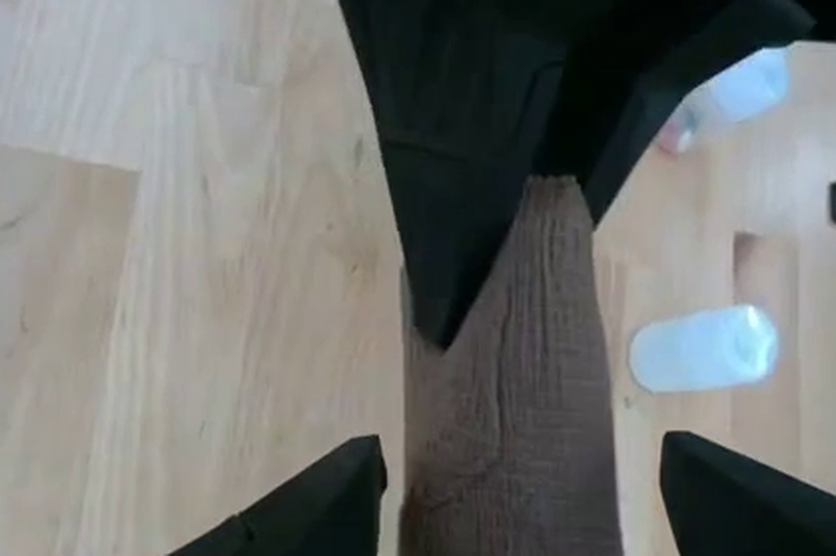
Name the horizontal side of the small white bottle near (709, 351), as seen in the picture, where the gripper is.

left

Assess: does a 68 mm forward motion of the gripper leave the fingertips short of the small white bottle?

yes

